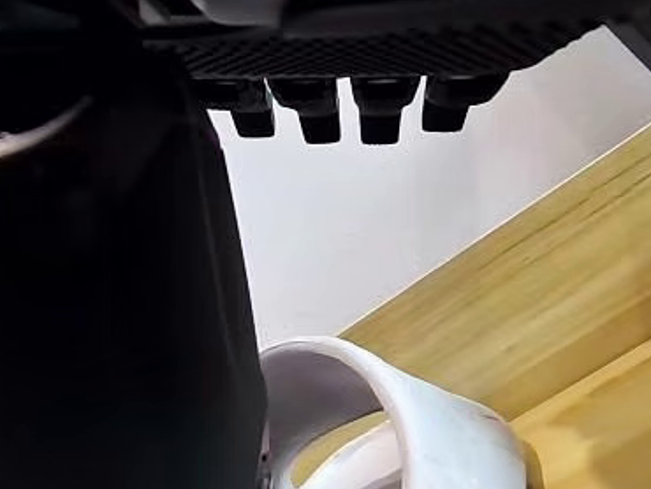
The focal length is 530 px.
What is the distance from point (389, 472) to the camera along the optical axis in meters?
0.133

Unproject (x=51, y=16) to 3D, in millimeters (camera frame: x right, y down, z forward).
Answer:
(-26, -22, 49)

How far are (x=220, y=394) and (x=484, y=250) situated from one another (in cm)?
15.4

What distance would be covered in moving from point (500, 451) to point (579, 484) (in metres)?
0.026

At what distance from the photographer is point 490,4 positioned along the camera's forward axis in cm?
5.9

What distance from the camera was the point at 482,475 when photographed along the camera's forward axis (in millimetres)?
113

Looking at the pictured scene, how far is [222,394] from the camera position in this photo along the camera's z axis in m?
0.065

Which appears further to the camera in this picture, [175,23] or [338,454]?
[338,454]

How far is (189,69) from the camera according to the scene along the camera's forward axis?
0.212ft

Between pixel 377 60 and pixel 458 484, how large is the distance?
0.271ft

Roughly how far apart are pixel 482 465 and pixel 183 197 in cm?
9.2

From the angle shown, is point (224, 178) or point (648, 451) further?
point (648, 451)

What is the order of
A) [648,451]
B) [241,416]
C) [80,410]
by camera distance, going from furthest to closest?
[648,451] → [241,416] → [80,410]

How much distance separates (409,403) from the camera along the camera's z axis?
11.8 cm

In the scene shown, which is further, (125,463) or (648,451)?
(648,451)

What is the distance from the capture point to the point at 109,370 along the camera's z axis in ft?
0.165

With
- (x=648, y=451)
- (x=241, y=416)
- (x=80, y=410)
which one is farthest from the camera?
(x=648, y=451)

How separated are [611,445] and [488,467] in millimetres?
43

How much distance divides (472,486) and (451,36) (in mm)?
87

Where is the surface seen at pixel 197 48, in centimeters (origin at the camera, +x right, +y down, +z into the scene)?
(-1.6, -2.4, 6.3)

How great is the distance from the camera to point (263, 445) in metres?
0.084

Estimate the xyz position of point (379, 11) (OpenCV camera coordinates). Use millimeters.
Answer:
(6, -27, 60)

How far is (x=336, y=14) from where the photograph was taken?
6.1 cm
